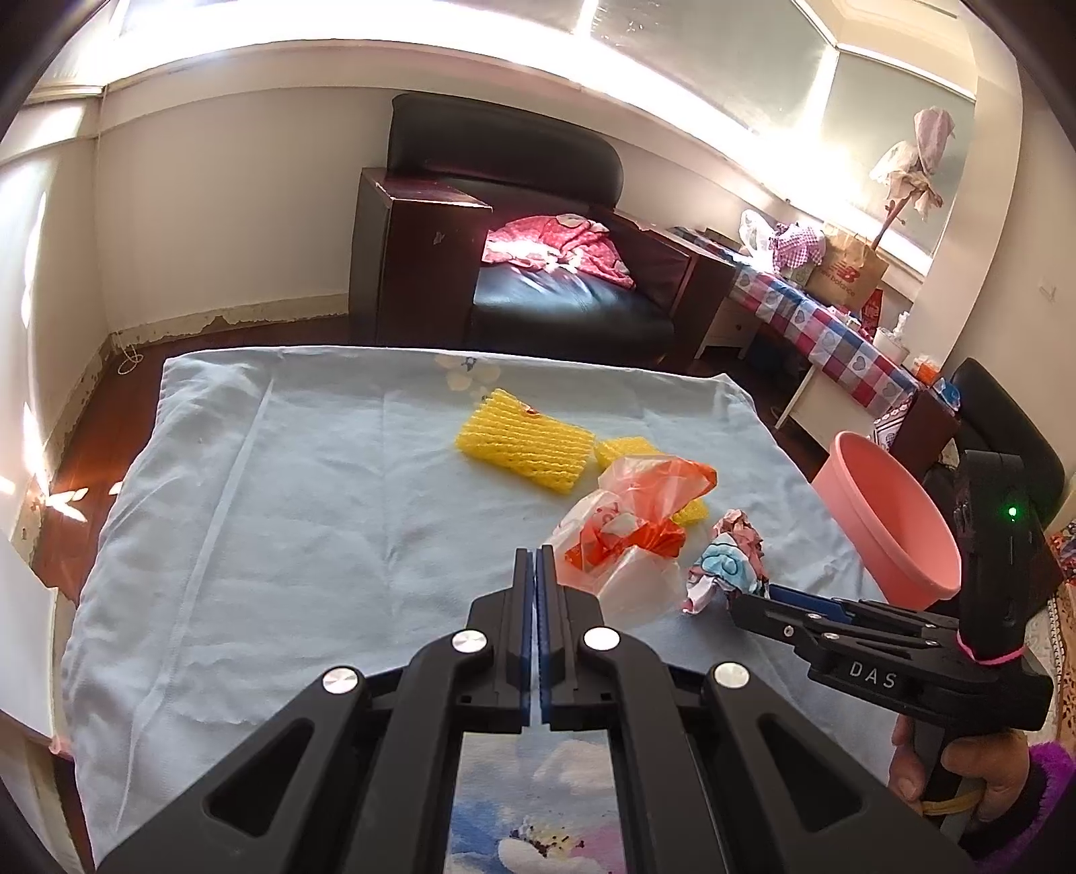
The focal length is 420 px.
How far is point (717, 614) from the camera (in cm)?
21.4
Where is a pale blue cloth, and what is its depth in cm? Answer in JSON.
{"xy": [300, 520], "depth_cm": 19.1}
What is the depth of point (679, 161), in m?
1.380
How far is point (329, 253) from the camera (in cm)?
115.0
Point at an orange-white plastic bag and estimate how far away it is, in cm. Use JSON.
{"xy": [618, 544], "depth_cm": 14.4}
